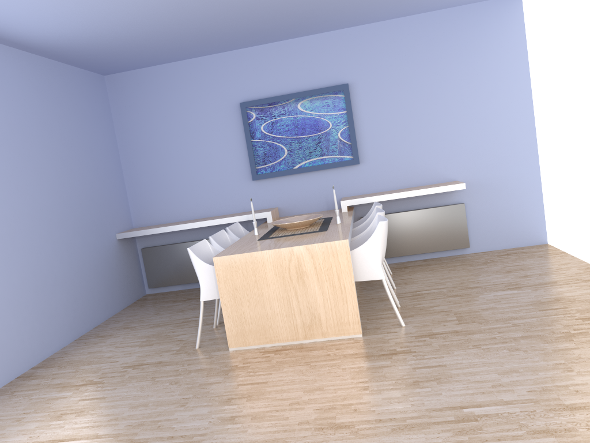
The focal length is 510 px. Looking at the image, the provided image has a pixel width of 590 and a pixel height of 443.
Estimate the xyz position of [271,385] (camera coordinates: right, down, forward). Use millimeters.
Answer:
(-145, 995, 3101)

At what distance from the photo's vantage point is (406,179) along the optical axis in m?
5.79

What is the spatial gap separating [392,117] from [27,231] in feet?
12.6

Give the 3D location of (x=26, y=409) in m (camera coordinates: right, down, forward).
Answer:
(-1.75, 1.22, 3.33)

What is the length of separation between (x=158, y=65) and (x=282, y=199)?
7.02 ft

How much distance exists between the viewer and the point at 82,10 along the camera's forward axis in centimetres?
389

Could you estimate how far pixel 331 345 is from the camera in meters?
3.62

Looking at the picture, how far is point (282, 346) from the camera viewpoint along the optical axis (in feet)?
12.3

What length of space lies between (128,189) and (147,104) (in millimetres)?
1057

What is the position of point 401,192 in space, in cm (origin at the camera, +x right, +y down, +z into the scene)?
(112, -30, 537)

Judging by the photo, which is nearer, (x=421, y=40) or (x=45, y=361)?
(x=45, y=361)

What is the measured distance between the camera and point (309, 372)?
3.21 m

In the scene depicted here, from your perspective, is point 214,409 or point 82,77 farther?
point 82,77

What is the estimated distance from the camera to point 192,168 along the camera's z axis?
20.0 ft

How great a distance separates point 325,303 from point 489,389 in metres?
1.34

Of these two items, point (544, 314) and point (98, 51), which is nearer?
point (544, 314)

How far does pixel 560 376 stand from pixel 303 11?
3748 mm

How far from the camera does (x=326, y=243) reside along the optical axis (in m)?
3.63

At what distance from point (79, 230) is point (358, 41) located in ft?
11.8

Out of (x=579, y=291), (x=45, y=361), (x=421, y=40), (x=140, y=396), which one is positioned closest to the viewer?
(x=140, y=396)

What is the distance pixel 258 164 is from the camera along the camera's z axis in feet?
19.4

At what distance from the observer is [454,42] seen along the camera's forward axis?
5544mm

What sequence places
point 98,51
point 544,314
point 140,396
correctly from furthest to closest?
point 98,51
point 544,314
point 140,396
